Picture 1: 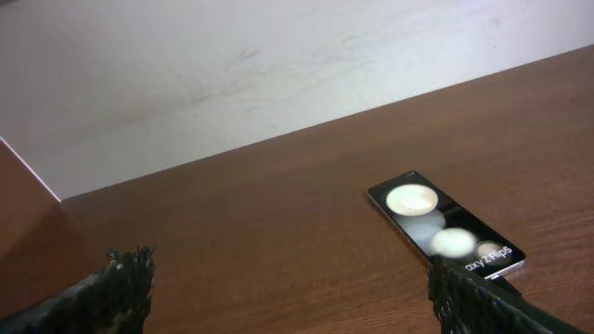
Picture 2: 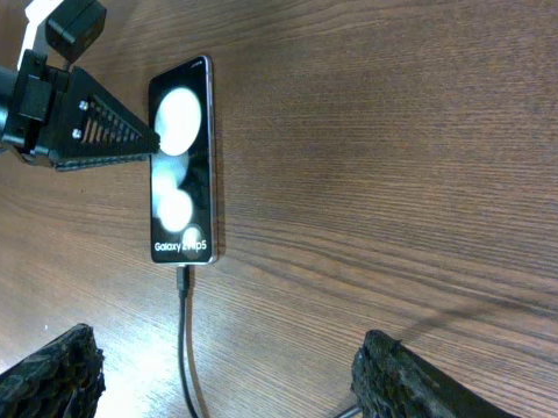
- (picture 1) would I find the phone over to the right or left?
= right
